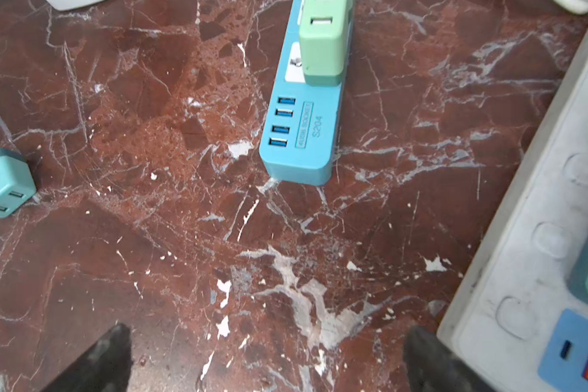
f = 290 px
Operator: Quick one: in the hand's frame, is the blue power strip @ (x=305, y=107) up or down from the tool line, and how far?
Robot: Up by 32 millimetres.
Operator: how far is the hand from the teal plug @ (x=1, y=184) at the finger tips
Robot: 277 millimetres.
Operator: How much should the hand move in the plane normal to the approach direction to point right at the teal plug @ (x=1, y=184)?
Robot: Left by 222 millimetres, then down by 36 millimetres.
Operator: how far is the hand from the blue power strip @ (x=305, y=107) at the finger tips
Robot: 149 millimetres.
